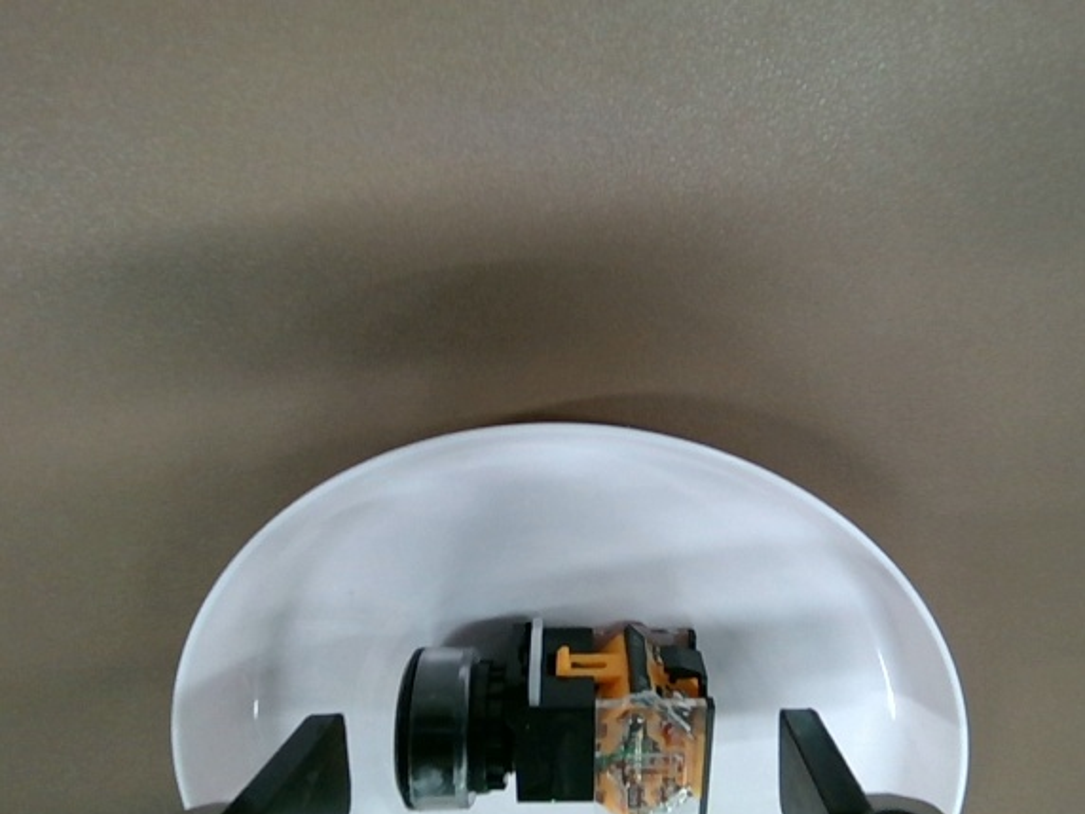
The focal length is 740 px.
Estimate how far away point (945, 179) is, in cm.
14.2
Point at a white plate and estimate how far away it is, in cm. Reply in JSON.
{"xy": [458, 536], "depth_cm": 16.3}
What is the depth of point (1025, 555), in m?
0.17
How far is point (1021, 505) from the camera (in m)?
0.17
